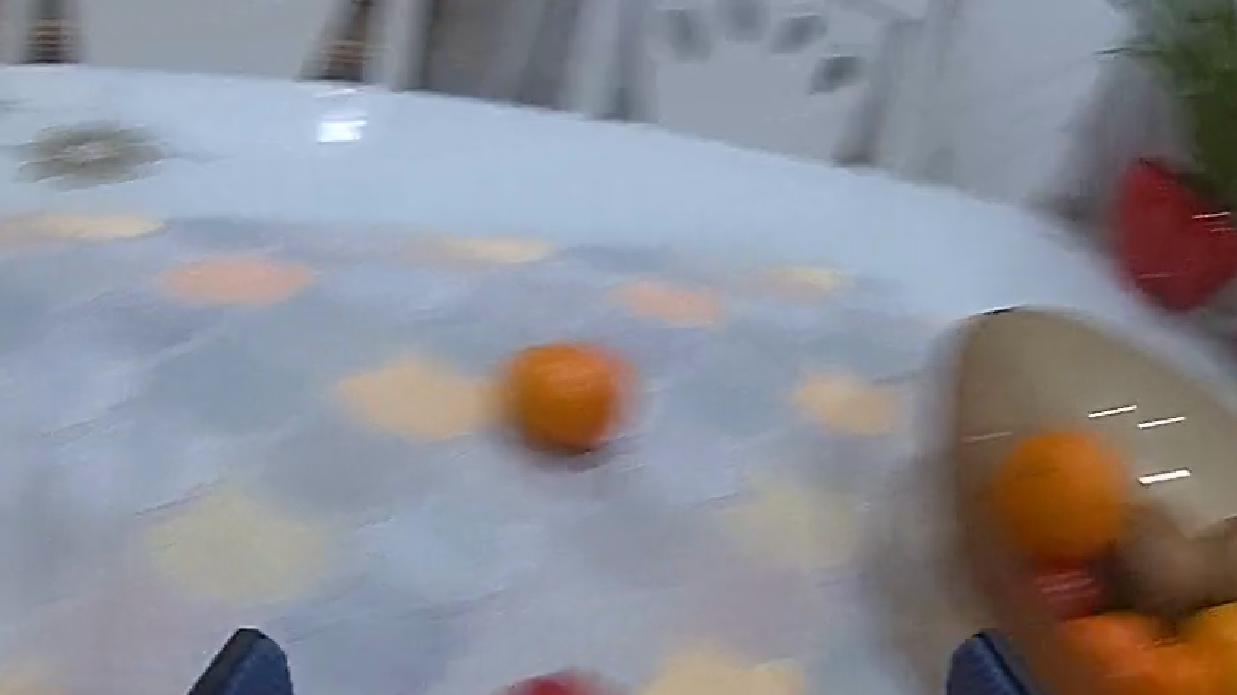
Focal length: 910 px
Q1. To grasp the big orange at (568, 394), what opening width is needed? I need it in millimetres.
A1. The true width of the big orange at (568, 394) is 43 millimetres.

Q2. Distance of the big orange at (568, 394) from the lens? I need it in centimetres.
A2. The big orange at (568, 394) has a depth from the camera of 30.8 centimetres.

